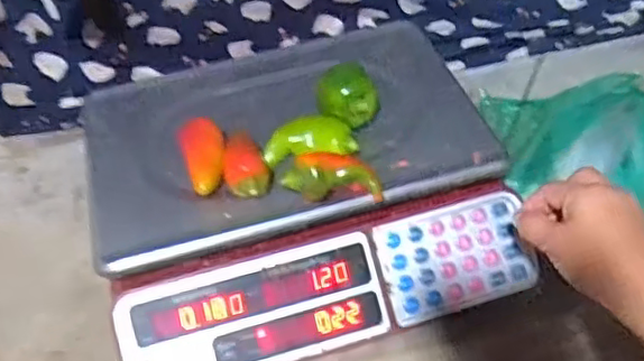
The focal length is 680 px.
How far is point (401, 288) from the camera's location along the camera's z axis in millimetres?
553

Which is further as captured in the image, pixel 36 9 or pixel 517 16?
pixel 517 16

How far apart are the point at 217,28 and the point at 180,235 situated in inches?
11.93

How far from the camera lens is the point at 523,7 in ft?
2.762

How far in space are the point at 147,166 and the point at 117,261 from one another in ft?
0.293

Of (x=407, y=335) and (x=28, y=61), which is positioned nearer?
(x=407, y=335)

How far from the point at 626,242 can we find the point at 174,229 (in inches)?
12.91

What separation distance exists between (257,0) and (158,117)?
0.692 ft

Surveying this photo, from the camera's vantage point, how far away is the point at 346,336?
1.789 ft

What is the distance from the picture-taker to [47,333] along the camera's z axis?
1.977 ft

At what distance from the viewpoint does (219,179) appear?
1.785ft

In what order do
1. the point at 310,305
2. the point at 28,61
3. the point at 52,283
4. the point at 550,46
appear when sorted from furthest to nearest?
the point at 550,46
the point at 28,61
the point at 52,283
the point at 310,305

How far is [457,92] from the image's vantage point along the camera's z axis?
635 millimetres

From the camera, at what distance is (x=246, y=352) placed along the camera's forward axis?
533mm

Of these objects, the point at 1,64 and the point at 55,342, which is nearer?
the point at 55,342

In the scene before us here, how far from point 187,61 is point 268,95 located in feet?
0.530

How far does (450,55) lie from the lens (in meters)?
0.825

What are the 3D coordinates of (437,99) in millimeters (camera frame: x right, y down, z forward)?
(106, -75, 625)

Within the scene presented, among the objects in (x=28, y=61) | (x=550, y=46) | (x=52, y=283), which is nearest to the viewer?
(x=52, y=283)

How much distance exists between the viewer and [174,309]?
1.745 feet

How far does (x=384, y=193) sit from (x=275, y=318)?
0.133 meters

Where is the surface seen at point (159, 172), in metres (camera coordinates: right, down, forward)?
(-0.136, -0.007, 0.570)

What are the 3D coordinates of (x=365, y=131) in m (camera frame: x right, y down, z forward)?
(0.038, -0.043, 0.593)
